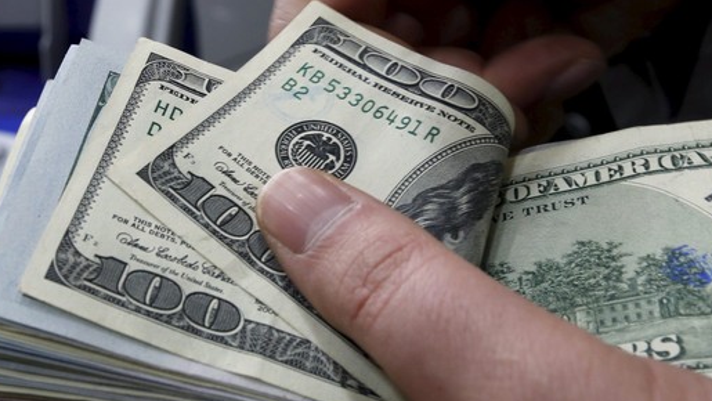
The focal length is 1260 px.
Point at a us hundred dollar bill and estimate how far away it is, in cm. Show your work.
Position in the image: (331, 133)
Edge pixels: (120, 185), (510, 114)
Size in the image = √((510 − 120)² + (185 − 114)²) = 396 px
Physical size ≈ 9.3 cm
Depth = focal length × physical size ÷ size in the image = 1260 × 9.3 ÷ 396 = 29.6 cm
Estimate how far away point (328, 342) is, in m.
0.263
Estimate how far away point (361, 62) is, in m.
0.312
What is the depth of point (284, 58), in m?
0.309
